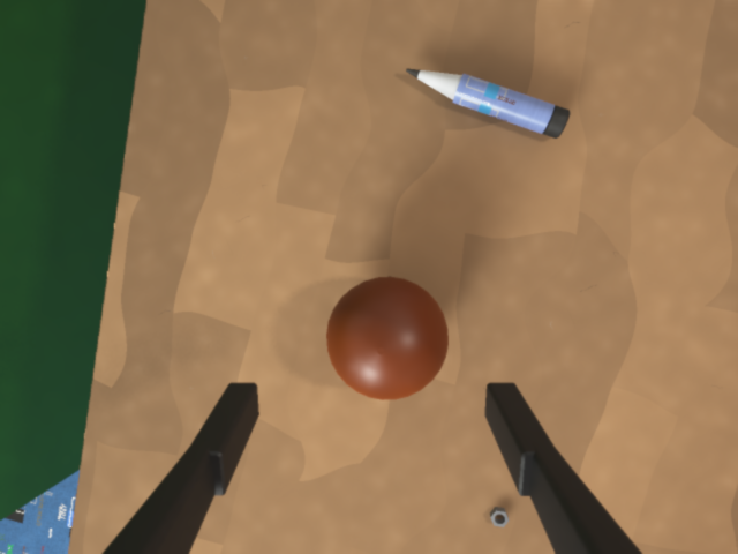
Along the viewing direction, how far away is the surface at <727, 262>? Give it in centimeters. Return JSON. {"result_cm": 26.6}
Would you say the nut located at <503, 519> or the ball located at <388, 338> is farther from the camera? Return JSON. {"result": "nut"}
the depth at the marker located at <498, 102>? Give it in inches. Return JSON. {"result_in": 10.3}
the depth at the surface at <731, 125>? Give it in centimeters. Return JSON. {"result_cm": 26.1}
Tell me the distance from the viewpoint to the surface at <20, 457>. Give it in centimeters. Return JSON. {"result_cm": 69.5}
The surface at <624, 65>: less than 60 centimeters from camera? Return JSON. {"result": true}
